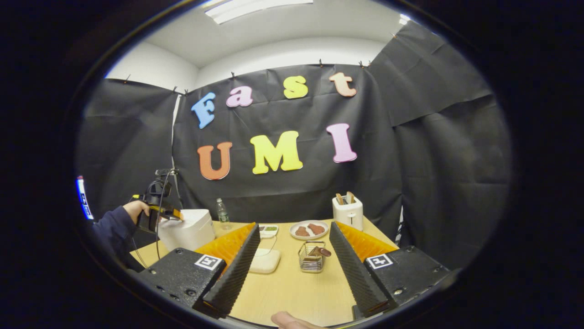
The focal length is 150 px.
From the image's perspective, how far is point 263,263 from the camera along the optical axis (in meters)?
0.403

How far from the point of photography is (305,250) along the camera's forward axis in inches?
16.65

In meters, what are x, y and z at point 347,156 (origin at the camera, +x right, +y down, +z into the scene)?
(0.372, -0.083, 0.941)

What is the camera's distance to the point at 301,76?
1.030 metres

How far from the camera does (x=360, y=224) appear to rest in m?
0.567

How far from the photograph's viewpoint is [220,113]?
3.340ft

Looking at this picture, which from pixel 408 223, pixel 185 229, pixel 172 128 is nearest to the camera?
pixel 185 229

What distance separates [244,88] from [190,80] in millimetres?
1030

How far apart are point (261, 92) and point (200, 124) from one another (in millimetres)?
586

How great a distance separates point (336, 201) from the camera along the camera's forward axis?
706mm

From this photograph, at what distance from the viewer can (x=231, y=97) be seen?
1028 mm

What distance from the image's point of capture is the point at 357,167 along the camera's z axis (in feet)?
3.072

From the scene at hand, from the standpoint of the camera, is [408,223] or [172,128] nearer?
[408,223]

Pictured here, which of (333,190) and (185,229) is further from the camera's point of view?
(333,190)

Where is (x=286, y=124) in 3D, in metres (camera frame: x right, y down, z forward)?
(-0.042, -0.363, 1.029)

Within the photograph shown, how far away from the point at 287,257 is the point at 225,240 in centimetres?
49.5

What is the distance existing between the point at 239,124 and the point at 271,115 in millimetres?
256

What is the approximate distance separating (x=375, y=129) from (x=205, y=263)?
1146 millimetres

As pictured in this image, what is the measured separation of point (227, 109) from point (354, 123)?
995 mm

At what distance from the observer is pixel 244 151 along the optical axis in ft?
3.342

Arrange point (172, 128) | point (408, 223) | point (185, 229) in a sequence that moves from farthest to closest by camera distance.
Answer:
point (172, 128), point (408, 223), point (185, 229)

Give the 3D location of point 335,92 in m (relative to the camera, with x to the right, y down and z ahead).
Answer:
(0.344, -0.684, 0.987)
